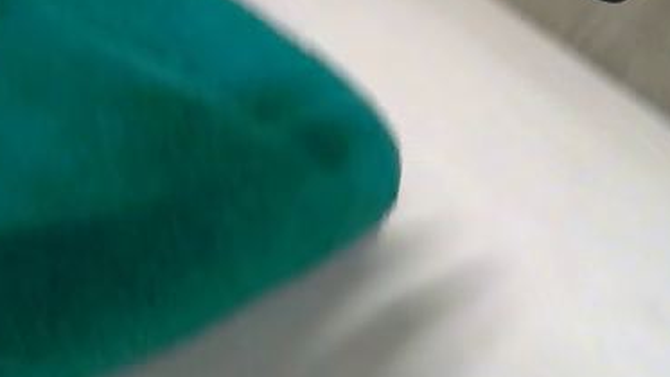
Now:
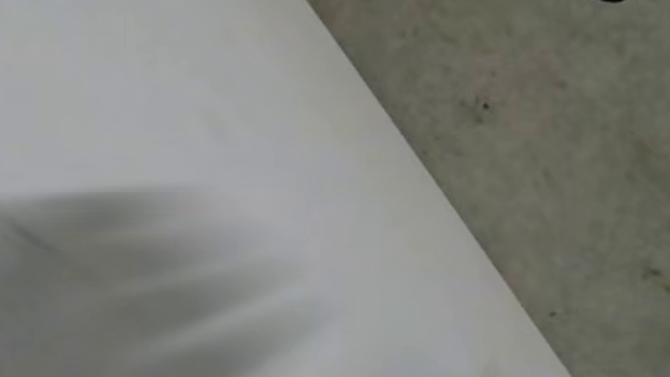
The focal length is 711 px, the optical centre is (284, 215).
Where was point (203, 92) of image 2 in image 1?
[613, 267]
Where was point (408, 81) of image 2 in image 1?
out of view
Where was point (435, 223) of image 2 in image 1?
out of view
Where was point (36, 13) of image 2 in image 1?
[463, 272]
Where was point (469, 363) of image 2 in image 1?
out of view
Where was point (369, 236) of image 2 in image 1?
out of view
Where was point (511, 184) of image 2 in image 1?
out of view
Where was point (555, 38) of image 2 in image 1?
out of view
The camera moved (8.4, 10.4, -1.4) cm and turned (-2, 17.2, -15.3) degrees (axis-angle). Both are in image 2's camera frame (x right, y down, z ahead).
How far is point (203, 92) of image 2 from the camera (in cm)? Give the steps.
In image 1: (613, 267)
Lens distortion: small
With the camera's turn undone = (613, 267) rotated by (2, -17.2, 15.3) degrees = (361, 290)
Parallax in y = 290 - 92 = 198 px
Pixels from centre = 290 - 215 = 75 px
Depth = (focal length * move down - pixels from centre * move ahead) / parallax = (711 * 10.4 - 75 * (-1.4)) / 198 = (7394.4 - (-105)) / 198 = 7499.4 / 198 = 37.9 cm
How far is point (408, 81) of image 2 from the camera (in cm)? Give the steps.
In image 1: out of view, so can't triangulate
Depth by eye ≈ 67.3 cm
